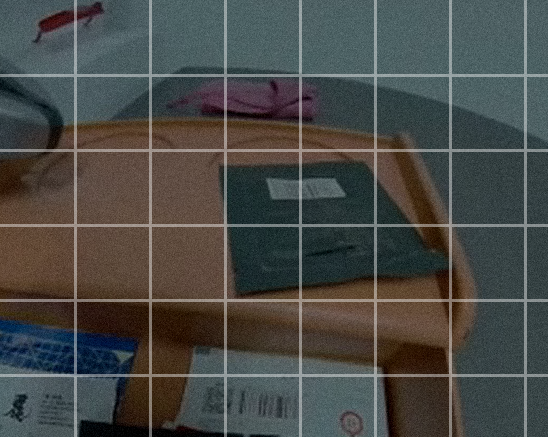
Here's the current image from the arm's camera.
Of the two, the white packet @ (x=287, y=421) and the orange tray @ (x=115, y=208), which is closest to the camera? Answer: The white packet.
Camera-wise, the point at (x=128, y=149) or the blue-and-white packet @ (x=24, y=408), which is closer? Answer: The blue-and-white packet @ (x=24, y=408).
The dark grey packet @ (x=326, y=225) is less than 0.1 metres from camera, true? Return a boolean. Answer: False
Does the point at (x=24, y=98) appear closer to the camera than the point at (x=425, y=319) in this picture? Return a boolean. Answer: False
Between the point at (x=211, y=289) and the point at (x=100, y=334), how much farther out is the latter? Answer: About 0.037 metres.
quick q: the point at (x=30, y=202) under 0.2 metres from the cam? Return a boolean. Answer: True
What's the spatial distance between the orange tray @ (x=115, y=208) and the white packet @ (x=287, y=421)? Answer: About 0.125 metres.
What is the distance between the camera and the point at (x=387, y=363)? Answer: About 0.146 metres.
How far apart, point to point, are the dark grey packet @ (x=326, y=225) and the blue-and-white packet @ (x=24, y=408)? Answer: About 0.160 metres.
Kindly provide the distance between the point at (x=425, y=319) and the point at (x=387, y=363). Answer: About 0.055 metres.
